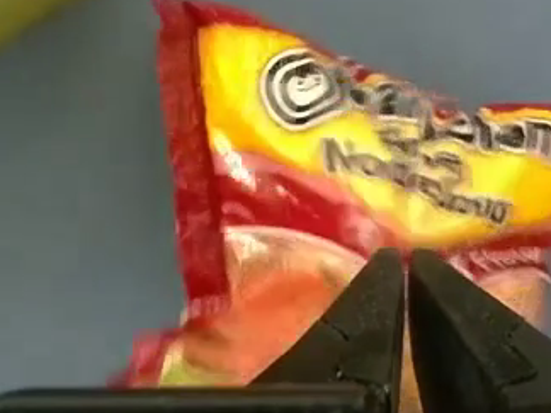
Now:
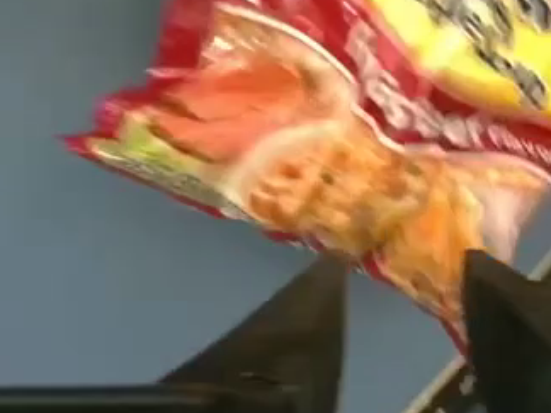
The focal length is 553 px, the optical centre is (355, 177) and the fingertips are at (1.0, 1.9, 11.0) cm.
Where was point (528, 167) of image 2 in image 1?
[517, 273]
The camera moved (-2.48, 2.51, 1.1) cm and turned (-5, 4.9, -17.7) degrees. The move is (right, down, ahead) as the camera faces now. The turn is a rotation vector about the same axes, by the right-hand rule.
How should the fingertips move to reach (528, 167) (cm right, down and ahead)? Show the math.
Same point in image 1: (517, 273)
Lens distortion: small
Without the rotation = (517, 273) rotated by (5, -4.9, 17.7) degrees = (437, 259)
Parallax in y = 259 − 167 = 92 px
Pixels from centre = 259 − 177 = 82 px
Depth = (focal length × move down − pixels from centre × move ahead) ÷ parallax = (553 × 2.51 − 82 × 1.1) ÷ 92 = (1388.03 − 90.2) ÷ 92 = 1297.83 ÷ 92 = 14.1 cm
Right of the camera = (x − centre x) × depth ÷ focal length = (528 − 355) × 14.1 ÷ 553 = 4.4 cm
Down from the camera = (y − centre y) × depth ÷ focal length = (167 − 177) × 14.1 ÷ 553 = -0.3 cm
From the fingertips = (right, down, depth) − fingertips = (4.4, -0.3, 14.1) − (1.0, 1.9, 11.0) = (3.4, -2.2, 3.1) cm
Is that point where the fingertips would close? no
